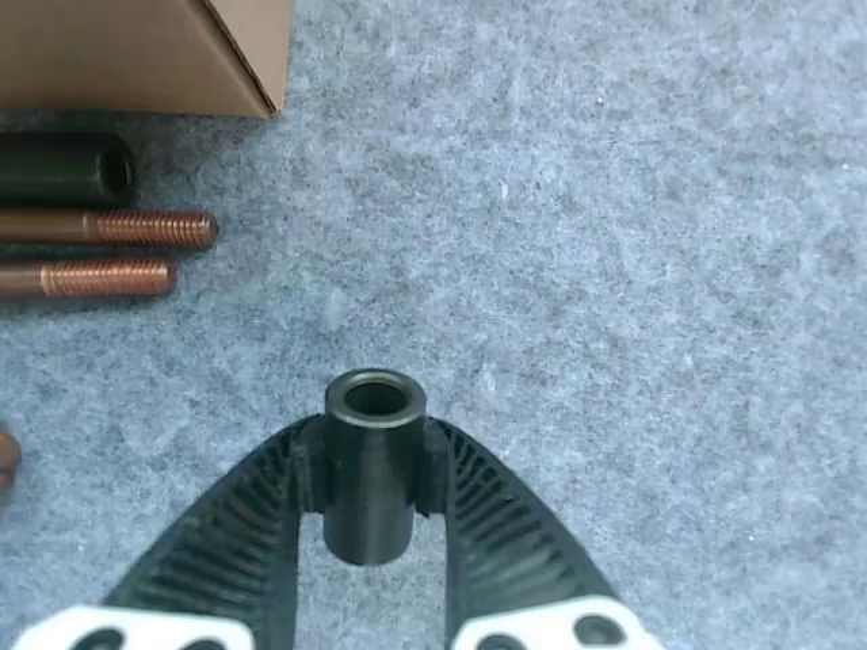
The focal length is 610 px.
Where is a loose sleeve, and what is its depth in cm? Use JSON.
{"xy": [61, 169], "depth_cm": 15.0}
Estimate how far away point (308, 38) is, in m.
0.168
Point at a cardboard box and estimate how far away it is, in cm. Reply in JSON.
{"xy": [137, 56], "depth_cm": 13.1}
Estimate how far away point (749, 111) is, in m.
0.159
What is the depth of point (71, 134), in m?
0.155
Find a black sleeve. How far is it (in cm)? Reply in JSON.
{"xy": [365, 515], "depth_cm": 11.5}
